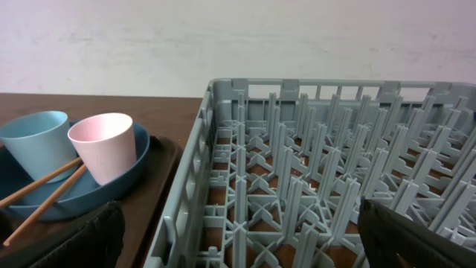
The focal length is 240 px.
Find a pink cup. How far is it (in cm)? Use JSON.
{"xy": [108, 152], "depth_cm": 29.2}
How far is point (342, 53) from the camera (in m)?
0.540
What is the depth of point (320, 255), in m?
0.235
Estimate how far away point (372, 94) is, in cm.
49.0
